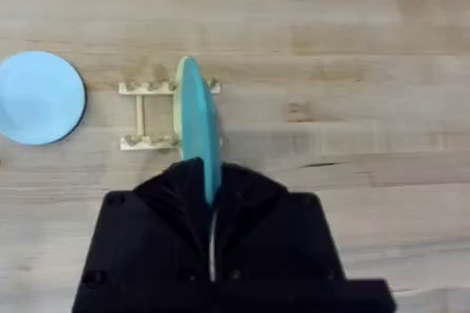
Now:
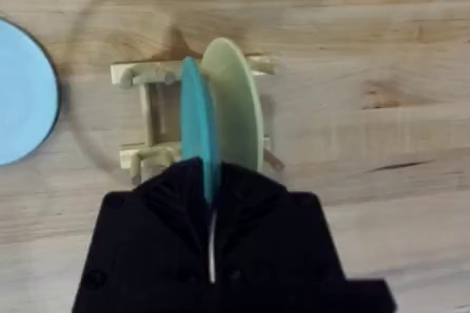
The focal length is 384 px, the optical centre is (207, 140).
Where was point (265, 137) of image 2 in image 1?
[220, 136]
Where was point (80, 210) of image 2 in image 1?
[90, 182]
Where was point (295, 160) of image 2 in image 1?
[242, 155]
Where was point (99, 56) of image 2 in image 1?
[112, 80]
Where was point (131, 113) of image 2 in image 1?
[130, 117]
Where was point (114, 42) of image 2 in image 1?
[122, 72]
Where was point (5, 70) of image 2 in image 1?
[54, 85]
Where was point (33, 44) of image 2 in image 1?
[74, 71]
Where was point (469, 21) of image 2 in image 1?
[355, 67]
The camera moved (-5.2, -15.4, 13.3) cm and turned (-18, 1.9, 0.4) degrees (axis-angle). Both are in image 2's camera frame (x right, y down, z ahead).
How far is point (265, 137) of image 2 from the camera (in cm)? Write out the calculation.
Match in image 1: (220, 136)
Lens distortion: small
Corrected for the turn = (220, 136) rotated by (18, -1.9, -0.4) degrees = (207, 11)
Parallax in y = 11 - 137 = -126 px
Pixels from centre = 11 - 140 = -129 px
Depth = (focal length · move down - pixels from centre · move ahead) / parallax = (384 · (-15.4) - (-129) · 13.3) / (-126) = (-5913.6 - (-1715.7)) / (-126) = -4197.9 / (-126) = 33.3 cm
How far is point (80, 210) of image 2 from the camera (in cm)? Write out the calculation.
Match in image 1: (90, 182)
Lens distortion: small
Corrected for the turn = (90, 182) rotated by (18, -1.9, -0.4) degrees = (74, 61)
Parallax in y = 61 - 210 = -149 px
Pixels from centre = 61 - 140 = -79 px
Depth = (focal length · move down - pixels from centre · move ahead) / parallax = (384 · (-15.4) - (-79) · 13.3) / (-149) = (-5913.6 - (-1050.7)) / (-149) = -4862.9 / (-149) = 32.6 cm
